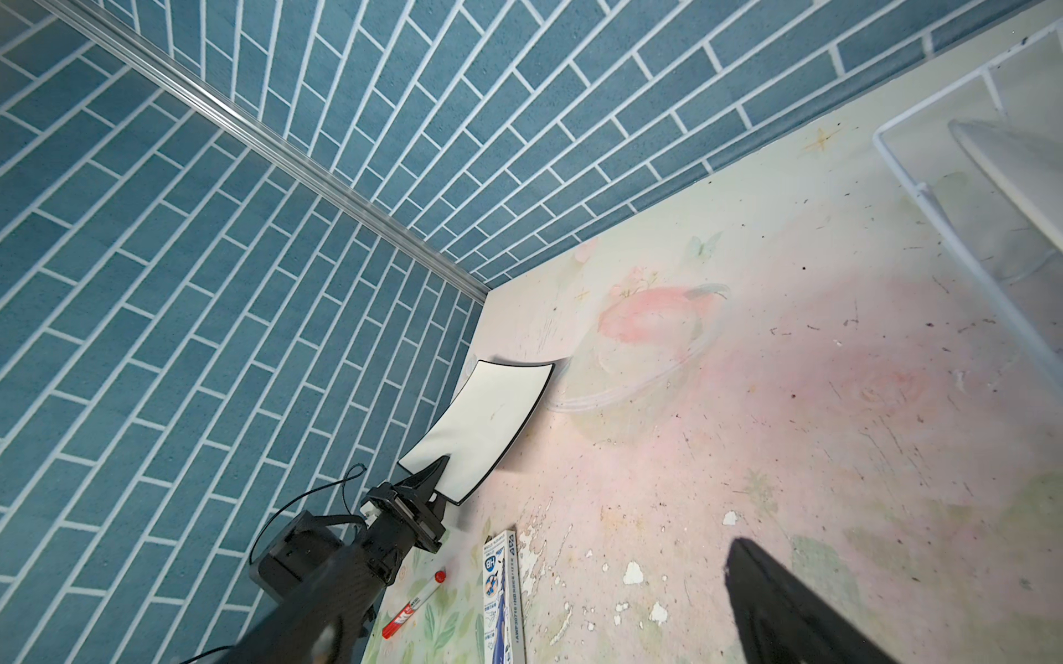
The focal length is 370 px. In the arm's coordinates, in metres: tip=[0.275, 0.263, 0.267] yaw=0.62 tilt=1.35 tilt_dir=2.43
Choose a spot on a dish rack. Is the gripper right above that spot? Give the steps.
Dish rack: pixel (972, 213)
Going straight down, the gripper lands at: (847, 660)
Error right in the picture ≈ 0.204 m
Error up in the picture ≈ 0.228 m
Picture right, in the arm's axes = (cos(yaw), sin(yaw)) = (cos(0.62), sin(0.62)) = (0.814, 0.581)
Picture up, in the arm's axes = (-sin(yaw), cos(yaw)) = (-0.581, 0.814)
Move = error right * picture right + error up * picture up = 0.204 * (0.814, 0.581) + 0.228 * (-0.581, 0.814) = (0.034, 0.304) m
Target = tip + move = (0.275, 0.263) + (0.034, 0.304) = (0.309, 0.567) m
Length of the move = sqrt(0.034^2 + 0.304^2) = 0.306 m
Lined up (within 0.02 m)? 0.306 >= 0.02, so no
